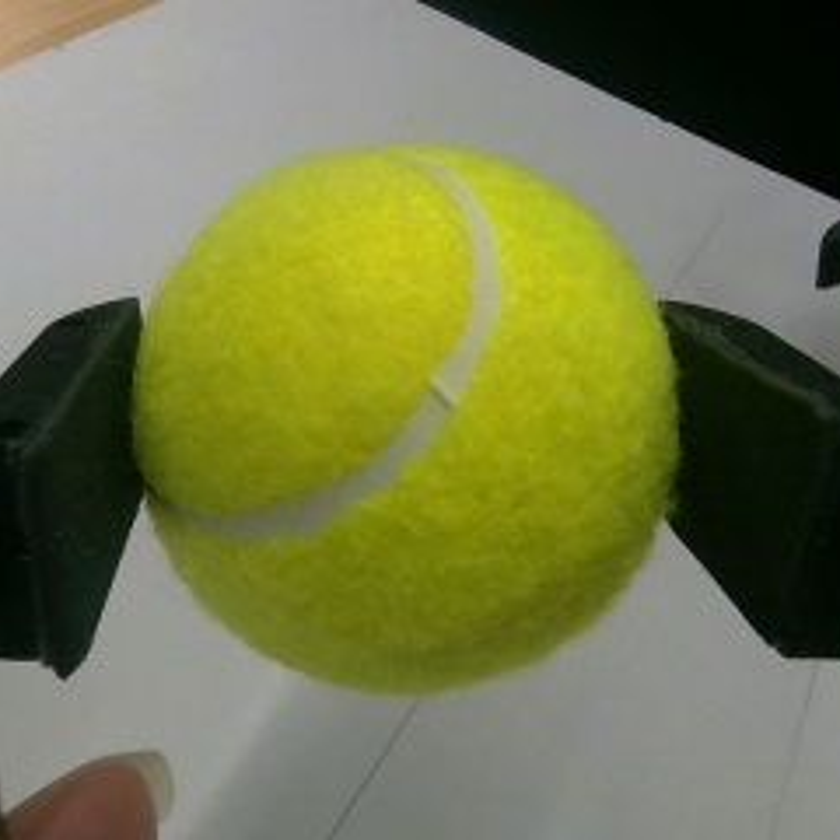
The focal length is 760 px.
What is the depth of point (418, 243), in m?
0.083
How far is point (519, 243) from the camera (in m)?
0.084
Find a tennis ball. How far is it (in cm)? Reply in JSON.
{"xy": [407, 411], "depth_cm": 7.9}
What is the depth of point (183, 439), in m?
0.090
